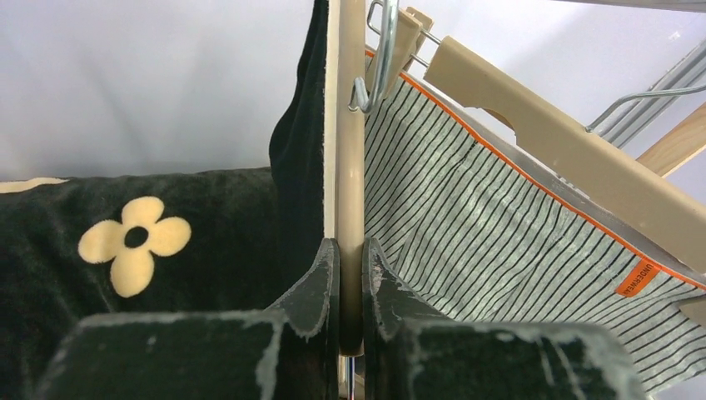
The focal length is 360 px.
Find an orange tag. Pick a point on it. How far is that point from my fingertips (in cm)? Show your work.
Where the fingertips would meet: at (353, 246), depth ≈ 14.9 cm
Orange tag: at (636, 279), depth ≈ 23.0 cm
Forward = object depth − fingertip depth = 23.0 − 14.9 = 8.1 cm
Right of the fingertips ≈ 18.1 cm
Down from the fingertips ≈ 3.2 cm
Straight-line distance = √(forward² + right² + down²) = √(8.1² + 18.1² + 3.2²) = 20.1 cm
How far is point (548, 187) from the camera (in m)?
0.229
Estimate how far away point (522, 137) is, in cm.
20.0
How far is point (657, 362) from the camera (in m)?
0.247
